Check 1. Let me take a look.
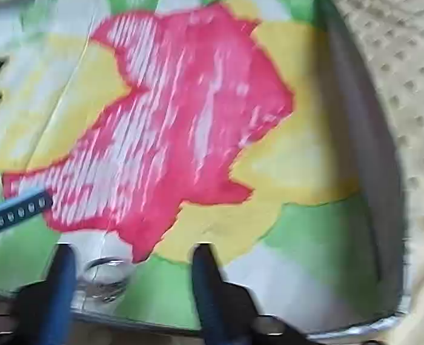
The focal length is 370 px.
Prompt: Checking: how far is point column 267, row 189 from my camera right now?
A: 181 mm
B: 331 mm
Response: A

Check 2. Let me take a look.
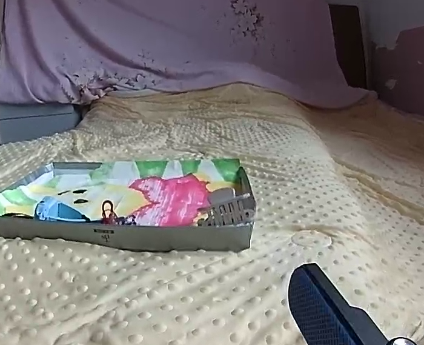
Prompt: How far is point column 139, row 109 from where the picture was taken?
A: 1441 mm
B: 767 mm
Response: A

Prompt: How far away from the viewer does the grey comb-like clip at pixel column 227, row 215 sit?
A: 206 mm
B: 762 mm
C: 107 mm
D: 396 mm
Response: D

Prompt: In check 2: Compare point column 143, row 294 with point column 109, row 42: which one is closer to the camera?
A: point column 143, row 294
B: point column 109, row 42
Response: A

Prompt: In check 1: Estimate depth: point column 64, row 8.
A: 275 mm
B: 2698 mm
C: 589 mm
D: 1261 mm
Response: A

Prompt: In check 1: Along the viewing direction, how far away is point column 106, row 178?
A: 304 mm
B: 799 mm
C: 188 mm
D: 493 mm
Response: C

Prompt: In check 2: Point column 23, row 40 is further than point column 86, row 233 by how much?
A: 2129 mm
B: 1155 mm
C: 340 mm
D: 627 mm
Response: B

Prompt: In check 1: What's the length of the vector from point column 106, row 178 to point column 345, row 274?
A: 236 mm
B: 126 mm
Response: B

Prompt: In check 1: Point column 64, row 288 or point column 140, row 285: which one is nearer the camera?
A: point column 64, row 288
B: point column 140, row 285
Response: A

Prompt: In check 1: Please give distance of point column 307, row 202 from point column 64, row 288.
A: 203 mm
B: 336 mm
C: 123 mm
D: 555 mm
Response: C

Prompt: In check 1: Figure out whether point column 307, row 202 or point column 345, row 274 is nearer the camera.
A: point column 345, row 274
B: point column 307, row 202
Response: A

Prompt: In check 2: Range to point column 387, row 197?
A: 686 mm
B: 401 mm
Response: A

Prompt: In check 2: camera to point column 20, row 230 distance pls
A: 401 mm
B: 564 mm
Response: A

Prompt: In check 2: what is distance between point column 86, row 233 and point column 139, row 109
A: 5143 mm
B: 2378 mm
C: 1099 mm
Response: C

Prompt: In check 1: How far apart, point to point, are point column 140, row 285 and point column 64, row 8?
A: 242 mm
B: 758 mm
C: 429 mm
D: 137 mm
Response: A

